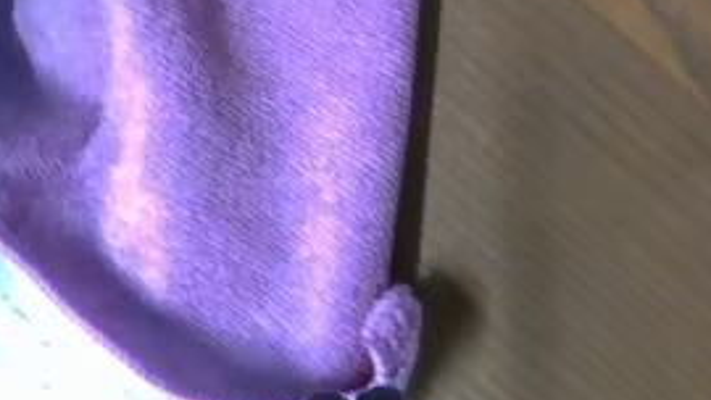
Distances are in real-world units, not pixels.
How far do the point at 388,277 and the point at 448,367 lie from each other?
1.29 inches

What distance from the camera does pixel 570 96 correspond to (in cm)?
23.2

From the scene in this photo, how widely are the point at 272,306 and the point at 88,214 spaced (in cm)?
5.8

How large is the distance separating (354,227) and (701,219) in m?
0.093

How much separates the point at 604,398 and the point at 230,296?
0.105 metres

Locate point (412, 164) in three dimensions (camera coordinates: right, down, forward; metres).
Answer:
(0.016, -0.010, 0.239)

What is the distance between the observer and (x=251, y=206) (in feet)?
0.771

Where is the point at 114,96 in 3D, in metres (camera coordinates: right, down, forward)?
(-0.066, -0.028, 0.230)

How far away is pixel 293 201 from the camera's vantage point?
236 mm

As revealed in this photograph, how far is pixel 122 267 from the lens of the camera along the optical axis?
235 millimetres

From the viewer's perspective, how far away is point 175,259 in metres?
0.230

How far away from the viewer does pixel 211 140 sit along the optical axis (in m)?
0.228

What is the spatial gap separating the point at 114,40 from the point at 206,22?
0.98 inches

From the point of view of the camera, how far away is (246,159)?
0.767ft

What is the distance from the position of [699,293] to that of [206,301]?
13.2 cm

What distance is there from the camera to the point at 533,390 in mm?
239

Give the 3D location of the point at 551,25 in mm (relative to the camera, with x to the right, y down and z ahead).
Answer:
(54, -48, 231)

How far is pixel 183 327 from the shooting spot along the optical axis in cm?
23.3
